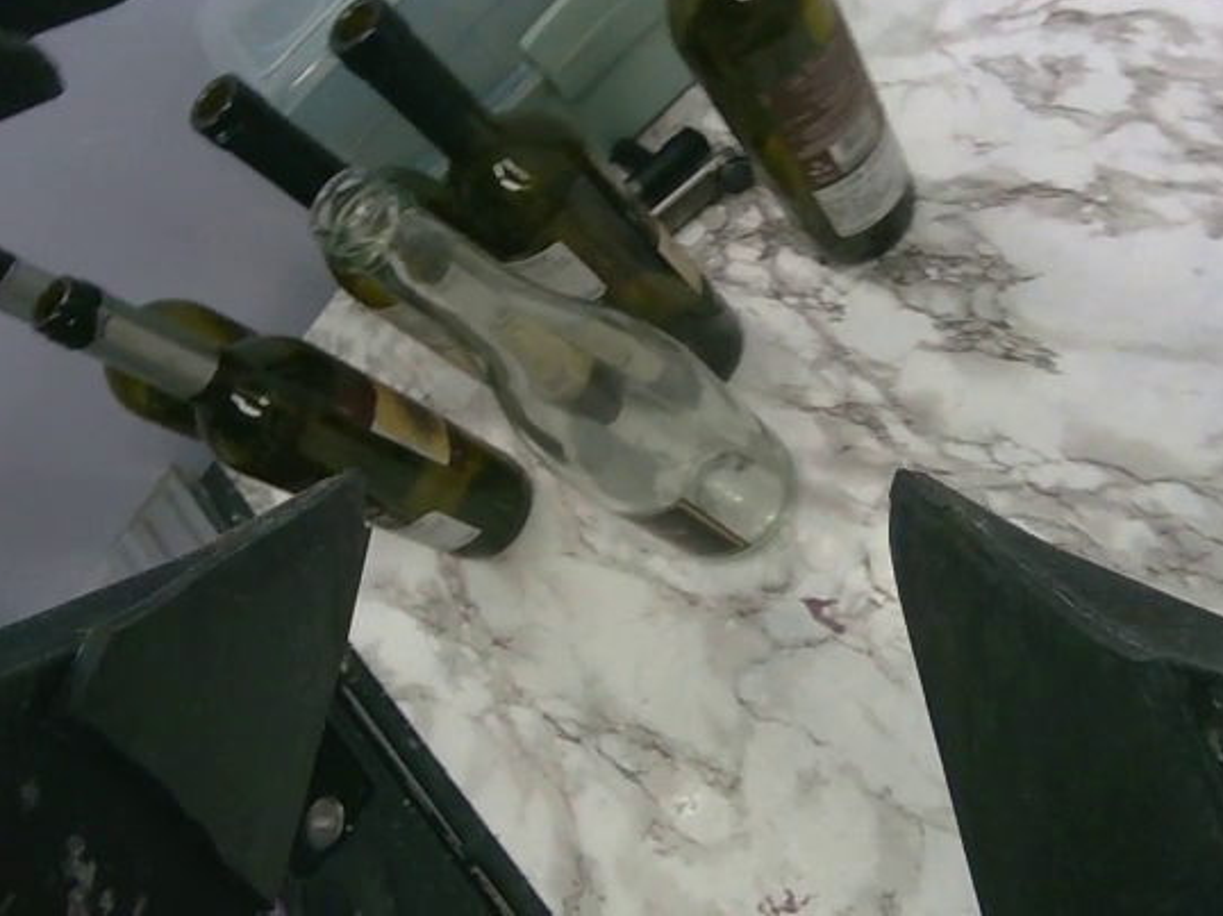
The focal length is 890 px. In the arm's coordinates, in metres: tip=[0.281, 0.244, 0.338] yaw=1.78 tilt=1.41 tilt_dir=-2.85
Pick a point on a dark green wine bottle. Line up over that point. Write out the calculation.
Dark green wine bottle: pixel (755, 19)
Where the gripper would land: (980, 737)
Offset right in the image ≈ -0.010 m
Offset up in the image ≈ 0.266 m
Image right, in the arm's axes = (cos(yaw), sin(yaw)) = (cos(1.78), sin(1.78)) = (-0.208, 0.978)
Image up, in the arm's axes = (-sin(yaw), cos(yaw)) = (-0.978, -0.208)
Move = offset right × image right + offset up × image up = -0.010 × (-0.208, 0.978) + 0.266 × (-0.978, -0.208) = (-0.258, -0.065) m
Target = tip + move = (0.281, 0.244) + (-0.258, -0.065) = (0.023, 0.179) m
Distance to move = √((-0.258)² + (-0.065)²) = 0.266 m
Lined up before moving (within 0.02 m)? 0.266 ≥ 0.02, so no
